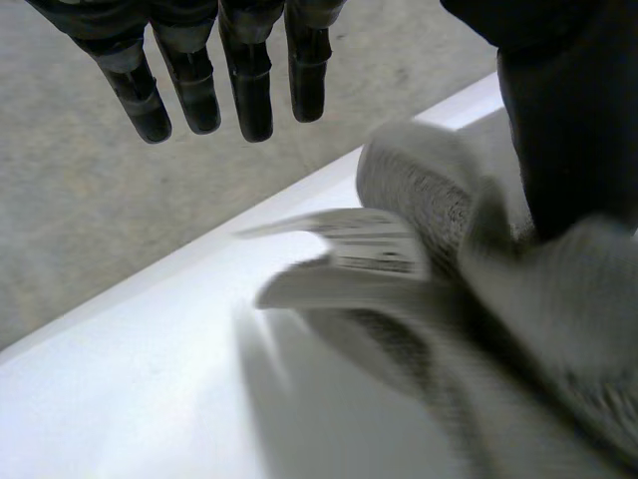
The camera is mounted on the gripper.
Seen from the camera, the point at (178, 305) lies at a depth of 34.0 centimeters.
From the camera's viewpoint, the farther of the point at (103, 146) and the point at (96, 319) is the point at (103, 146).
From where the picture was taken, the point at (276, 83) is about 60.4 centimeters away.
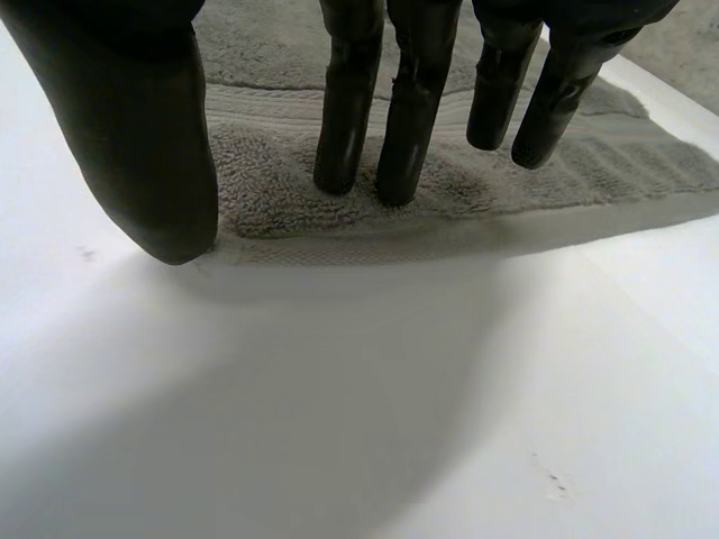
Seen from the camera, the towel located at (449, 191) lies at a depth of 18.4 centimeters.
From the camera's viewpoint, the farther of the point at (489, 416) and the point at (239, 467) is the point at (489, 416).
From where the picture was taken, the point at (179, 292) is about 12.1 centimeters away.
